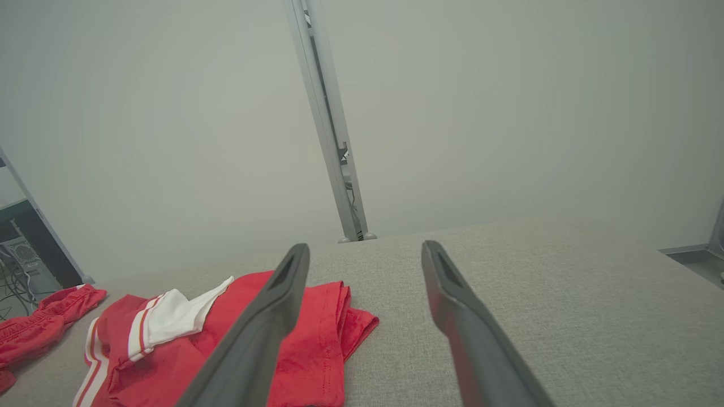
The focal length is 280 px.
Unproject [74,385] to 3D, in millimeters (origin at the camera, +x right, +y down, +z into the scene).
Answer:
(-308, 172, 281)

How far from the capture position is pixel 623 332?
0.723 ft

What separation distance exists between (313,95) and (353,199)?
0.26 metres

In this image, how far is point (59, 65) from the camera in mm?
630

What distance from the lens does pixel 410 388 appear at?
0.705 feet

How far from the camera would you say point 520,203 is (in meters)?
0.68

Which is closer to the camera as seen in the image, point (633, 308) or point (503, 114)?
point (633, 308)

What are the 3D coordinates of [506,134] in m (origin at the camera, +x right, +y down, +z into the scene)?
(0.323, -0.205, 0.621)

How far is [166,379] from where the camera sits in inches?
9.57

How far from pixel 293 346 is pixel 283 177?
1.764 feet

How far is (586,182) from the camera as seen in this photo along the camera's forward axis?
25.02 inches

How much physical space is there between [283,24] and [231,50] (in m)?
0.13

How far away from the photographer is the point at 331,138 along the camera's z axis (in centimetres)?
67.8

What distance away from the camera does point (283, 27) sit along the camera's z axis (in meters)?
0.59

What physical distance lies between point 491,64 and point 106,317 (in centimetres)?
75.4

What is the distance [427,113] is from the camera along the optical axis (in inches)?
24.81

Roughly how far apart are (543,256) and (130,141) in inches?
36.30

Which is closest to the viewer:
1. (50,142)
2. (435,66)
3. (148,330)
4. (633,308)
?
(633,308)

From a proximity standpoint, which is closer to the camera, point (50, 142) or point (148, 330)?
point (148, 330)

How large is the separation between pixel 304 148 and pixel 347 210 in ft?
0.61

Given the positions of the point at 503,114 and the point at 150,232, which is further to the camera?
the point at 150,232

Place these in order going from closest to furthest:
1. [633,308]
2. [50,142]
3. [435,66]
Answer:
[633,308] < [435,66] < [50,142]

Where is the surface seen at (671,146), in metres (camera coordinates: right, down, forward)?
(0.673, -0.173, 0.576)
